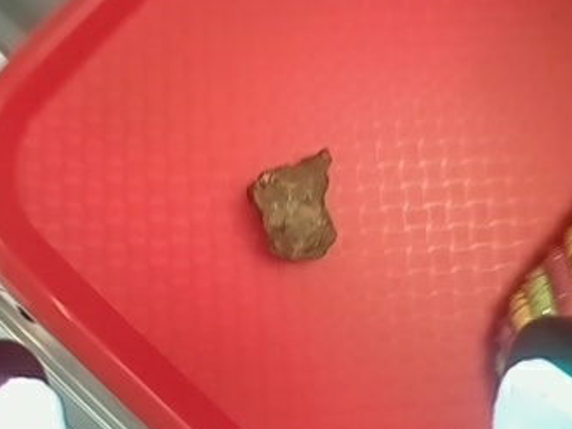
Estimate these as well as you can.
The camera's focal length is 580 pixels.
What's the length of the vector from the spot at column 435, row 391 to the spot at column 129, row 344? [m]

0.116 meters

I want to know how far the spot at column 91, row 329 is from the spot at column 186, row 21. [m]

0.127 meters

Where along the depth axis is the spot at column 91, row 329, counting from the camera? [m]

0.207 meters

How far does the spot at column 112, row 224 lie from the point of view of this shot? [m]

0.223 meters

What depth does the camera see the spot at column 435, row 391 at? [m]

0.223 meters

